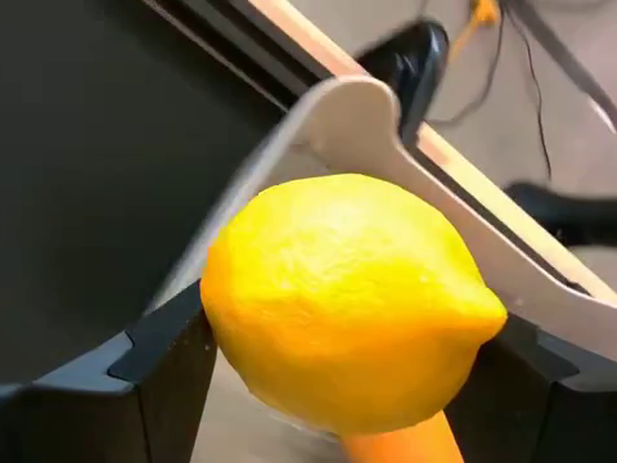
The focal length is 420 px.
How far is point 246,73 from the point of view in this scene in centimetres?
19.5

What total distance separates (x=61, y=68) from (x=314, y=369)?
17.0 centimetres

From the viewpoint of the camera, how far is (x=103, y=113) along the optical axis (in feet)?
0.580

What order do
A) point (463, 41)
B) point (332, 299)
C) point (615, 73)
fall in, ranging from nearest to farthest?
point (332, 299), point (463, 41), point (615, 73)

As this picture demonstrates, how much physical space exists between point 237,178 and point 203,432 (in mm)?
122

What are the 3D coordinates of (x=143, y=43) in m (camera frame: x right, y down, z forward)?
(-0.073, -0.083, 0.181)

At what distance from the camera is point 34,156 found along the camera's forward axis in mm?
168

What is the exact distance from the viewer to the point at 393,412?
7.7cm

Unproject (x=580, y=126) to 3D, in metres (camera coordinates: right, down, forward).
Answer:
(0.948, -0.366, 1.505)

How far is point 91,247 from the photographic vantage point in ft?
0.587

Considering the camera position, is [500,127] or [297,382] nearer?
[297,382]

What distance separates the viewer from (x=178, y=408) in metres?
0.073

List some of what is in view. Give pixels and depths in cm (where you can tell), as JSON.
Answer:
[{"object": "yellow lemon", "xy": [347, 302], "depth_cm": 7.2}, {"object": "orange fruit", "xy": [392, 443]}]

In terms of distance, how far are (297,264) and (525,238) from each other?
214 mm

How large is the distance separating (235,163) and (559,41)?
5.392 feet

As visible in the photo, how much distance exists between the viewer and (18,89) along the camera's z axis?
16.4cm

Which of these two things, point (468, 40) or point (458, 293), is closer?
point (458, 293)

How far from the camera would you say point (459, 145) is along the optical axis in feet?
4.290
